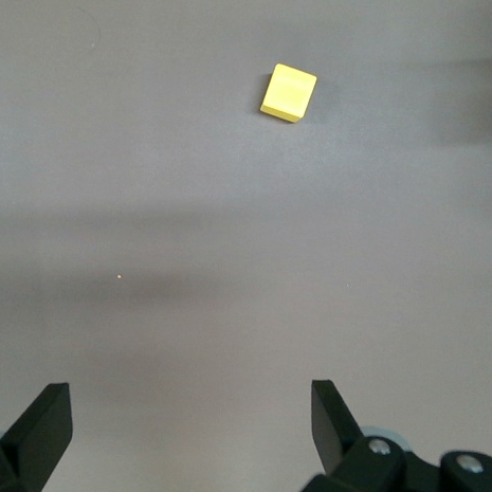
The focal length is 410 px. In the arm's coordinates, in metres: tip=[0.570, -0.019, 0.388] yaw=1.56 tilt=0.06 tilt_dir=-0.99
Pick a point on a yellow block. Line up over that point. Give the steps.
Yellow block: pixel (292, 85)
Going straight down, the gripper lands at: (222, 239)
Gap right in the picture ≈ 0.085 m
Gap up in the picture ≈ 0.189 m
Picture right, in the arm's axes = (cos(yaw), sin(yaw)) = (cos(1.56), sin(1.56)) = (0.011, 1.000)
Picture up, in the arm's axes = (-sin(yaw), cos(yaw)) = (-1.000, 0.011)
Move = gap right * picture right + gap up * picture up = 0.085 * (0.011, 1.000) + 0.189 * (-1.000, 0.011) = (-0.188, 0.087) m
Target = tip + move = (0.570, -0.019) + (-0.188, 0.087) = (0.382, 0.068) m
Length of the move = sqrt((-0.188)^2 + 0.087^2) = 0.207 m
Lined up already (within 0.02 m)? 0.207 >= 0.02, so no
